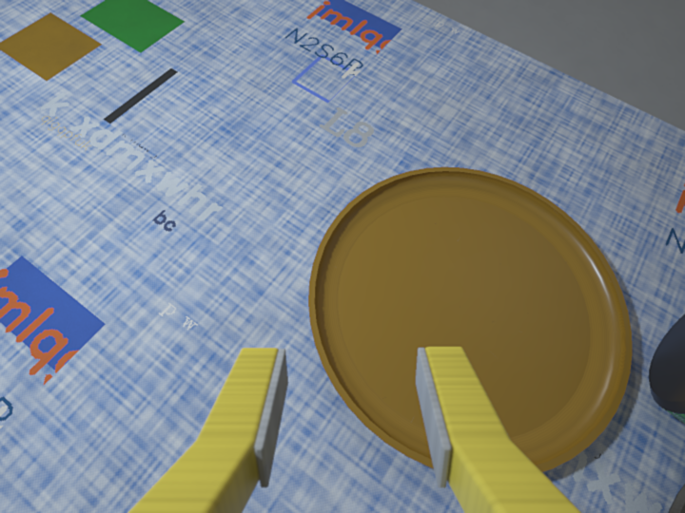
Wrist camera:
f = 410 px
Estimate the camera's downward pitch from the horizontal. 64 degrees
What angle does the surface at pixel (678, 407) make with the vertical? 6 degrees
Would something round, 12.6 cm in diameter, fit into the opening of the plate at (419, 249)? yes
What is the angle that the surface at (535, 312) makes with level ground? 0 degrees
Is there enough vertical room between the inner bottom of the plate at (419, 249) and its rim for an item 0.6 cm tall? yes
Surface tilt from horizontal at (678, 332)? 90 degrees
